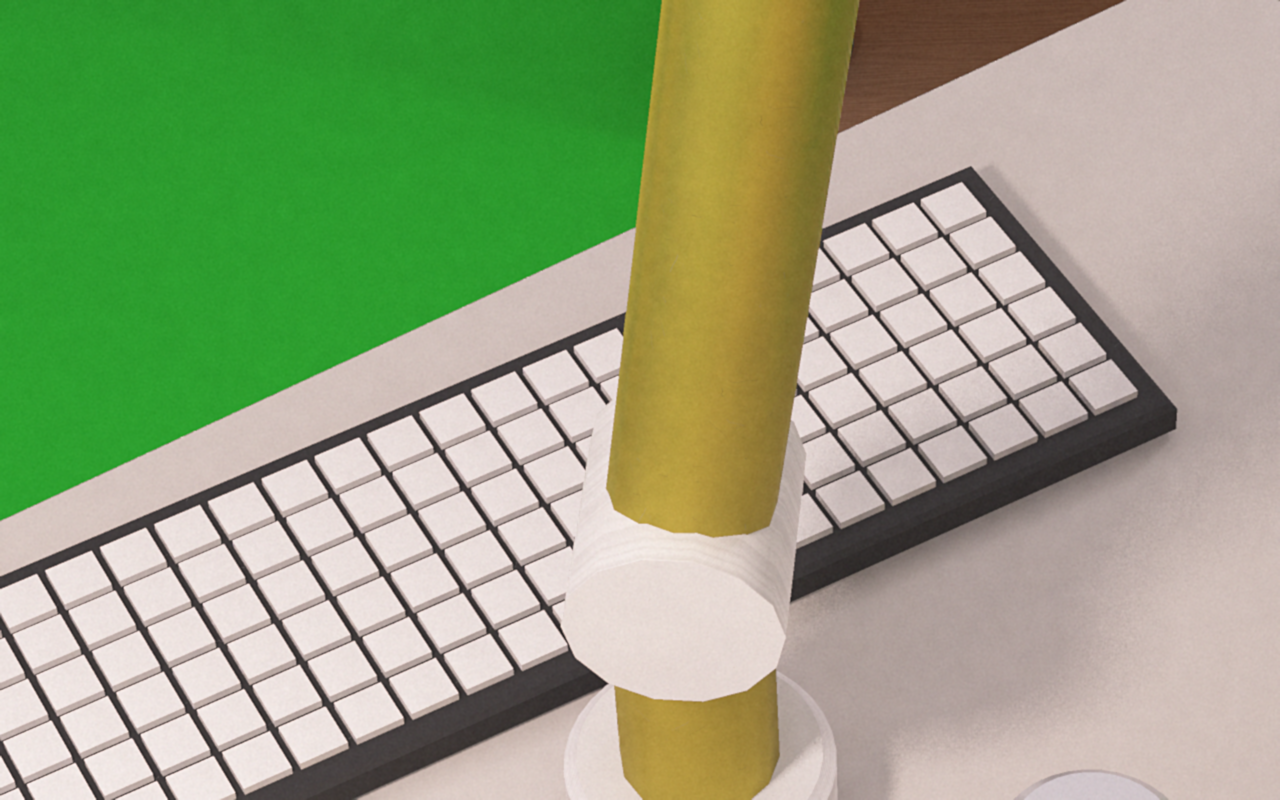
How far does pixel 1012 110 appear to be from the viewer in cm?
152.9

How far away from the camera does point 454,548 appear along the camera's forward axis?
138.4cm

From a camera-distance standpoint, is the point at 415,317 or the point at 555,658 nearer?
the point at 555,658

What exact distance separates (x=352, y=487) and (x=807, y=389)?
152 mm

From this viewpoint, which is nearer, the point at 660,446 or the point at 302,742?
the point at 660,446

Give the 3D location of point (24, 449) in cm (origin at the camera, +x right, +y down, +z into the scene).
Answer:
(-35.0, 2.8, 247.6)

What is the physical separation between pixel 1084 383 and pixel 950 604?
0.302ft

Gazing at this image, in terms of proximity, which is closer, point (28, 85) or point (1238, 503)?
point (1238, 503)

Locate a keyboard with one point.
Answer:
[465, 520]

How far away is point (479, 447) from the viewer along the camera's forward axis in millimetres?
1412

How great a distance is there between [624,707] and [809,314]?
0.225 metres

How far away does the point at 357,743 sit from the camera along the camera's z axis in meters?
1.337

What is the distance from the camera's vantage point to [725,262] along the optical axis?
1.108 m

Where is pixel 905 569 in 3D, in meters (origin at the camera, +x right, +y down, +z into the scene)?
(0.085, 0.054, 1.391)

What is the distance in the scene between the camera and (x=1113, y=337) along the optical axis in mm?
1435

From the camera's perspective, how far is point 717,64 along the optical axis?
1059 mm

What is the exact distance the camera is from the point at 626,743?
4.203 ft

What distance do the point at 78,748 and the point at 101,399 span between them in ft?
3.850
